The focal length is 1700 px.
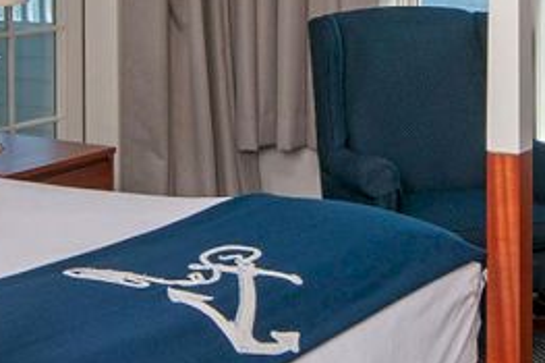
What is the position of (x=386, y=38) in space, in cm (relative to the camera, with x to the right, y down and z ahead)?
(34, -43, 510)

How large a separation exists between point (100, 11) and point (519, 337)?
2724mm

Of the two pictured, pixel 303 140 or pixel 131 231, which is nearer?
pixel 131 231

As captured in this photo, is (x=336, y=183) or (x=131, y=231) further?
(x=336, y=183)

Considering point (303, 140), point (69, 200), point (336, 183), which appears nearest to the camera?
point (69, 200)

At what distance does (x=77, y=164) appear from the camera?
4.57 m

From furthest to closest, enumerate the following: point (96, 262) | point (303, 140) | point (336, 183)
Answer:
point (303, 140)
point (336, 183)
point (96, 262)

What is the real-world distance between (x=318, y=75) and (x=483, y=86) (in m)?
0.50

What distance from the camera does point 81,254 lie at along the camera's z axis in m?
3.11

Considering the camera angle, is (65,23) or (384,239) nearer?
(384,239)

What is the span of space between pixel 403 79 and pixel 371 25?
0.19m

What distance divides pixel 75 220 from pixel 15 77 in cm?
206

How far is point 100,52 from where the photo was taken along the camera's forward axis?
563 centimetres

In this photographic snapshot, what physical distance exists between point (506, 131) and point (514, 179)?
9 centimetres

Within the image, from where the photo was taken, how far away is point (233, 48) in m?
5.86

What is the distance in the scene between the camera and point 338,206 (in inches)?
136

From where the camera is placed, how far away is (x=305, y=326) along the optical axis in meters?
2.75

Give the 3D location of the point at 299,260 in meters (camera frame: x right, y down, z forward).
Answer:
(0.05, 0.14, 3.03)

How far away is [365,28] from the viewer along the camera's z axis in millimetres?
5094

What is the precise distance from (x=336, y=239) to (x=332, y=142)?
181 cm

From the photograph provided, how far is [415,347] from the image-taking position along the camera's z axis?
3036 mm

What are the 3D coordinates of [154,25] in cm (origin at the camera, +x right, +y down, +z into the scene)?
(-39, -52, 562)

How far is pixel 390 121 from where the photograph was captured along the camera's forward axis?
5.05 metres
